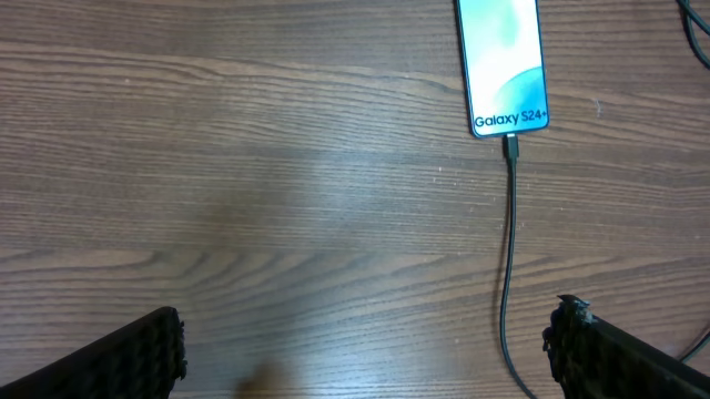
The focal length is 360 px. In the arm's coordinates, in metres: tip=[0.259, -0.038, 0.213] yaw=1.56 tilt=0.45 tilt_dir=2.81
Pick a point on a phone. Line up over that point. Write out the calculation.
Phone: at (501, 67)
Where the gripper would land: (316, 230)
Gap right in the picture ≈ 0.165 m
Gap up in the picture ≈ 0.148 m
Picture right, in the arm's axes = (cos(yaw), sin(yaw)) = (cos(1.56), sin(1.56)) = (0.011, 1.000)
Picture up, in the arm's axes = (-sin(yaw), cos(yaw)) = (-1.000, 0.011)
Move = gap right × picture right + gap up × picture up = 0.165 × (0.011, 1.000) + 0.148 × (-1.000, 0.011) = (-0.146, 0.167) m
Goal = tip + move = (0.259, -0.038) + (-0.146, 0.167) = (0.113, 0.129) m
Distance to move = √((-0.146)² + 0.167²) = 0.222 m
Already lined up (within 0.02 m)? 0.222 ≥ 0.02, so no
